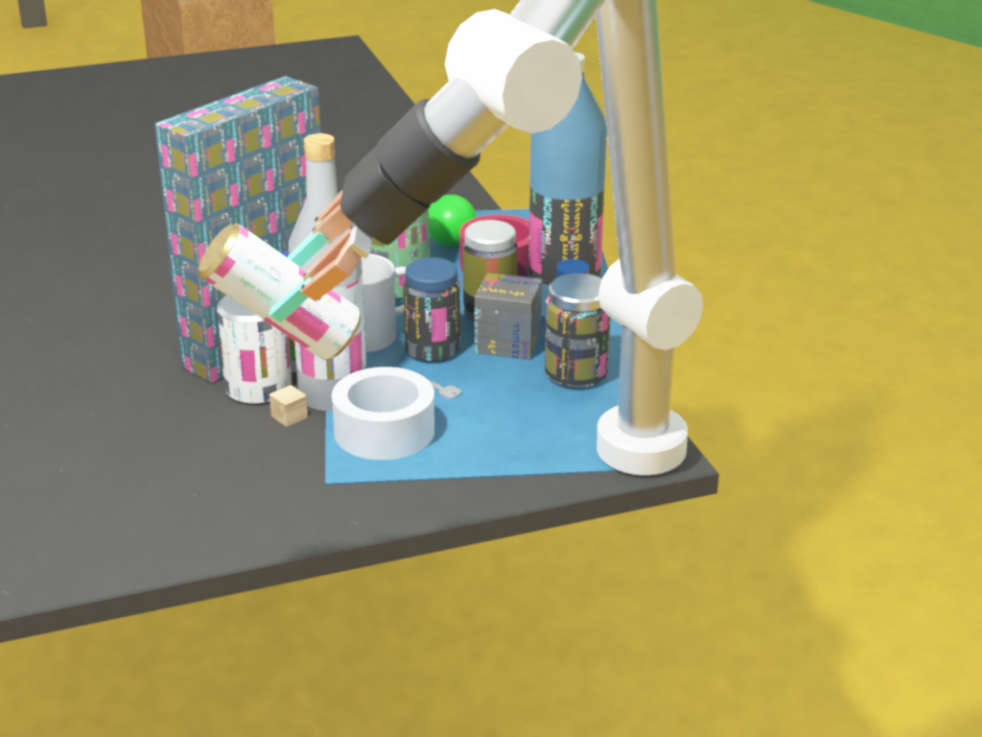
**Question:** What distance is the bottle near (568,190) from the camera at?
**Answer:** 1.84 m

**Question:** Of the ball near (449,219) and point (588,54), which lies nearer to the camera?
**Answer:** the ball near (449,219)

**Question:** Judging from the image, how far is point (458,219) from the box near (507,316)?
**Answer:** 0.27 m

**Question:** Which one's nearer, the box near (507,316) or point (734,14)?
**Answer:** the box near (507,316)

**Question:** What is the distance between the camera and point (458,219)?
**Answer:** 2.04 m

**Question:** Which object lies further away from the lens, point (475,134) or the block near (289,405)?
**Answer:** the block near (289,405)

**Question:** Looking at this photo, is point (297,401) or point (851,701) farther from where the picture was taken?
**Answer:** point (851,701)

**Question:** How far is point (690,554) from me, looking through this camera?
**Answer:** 2.70 m

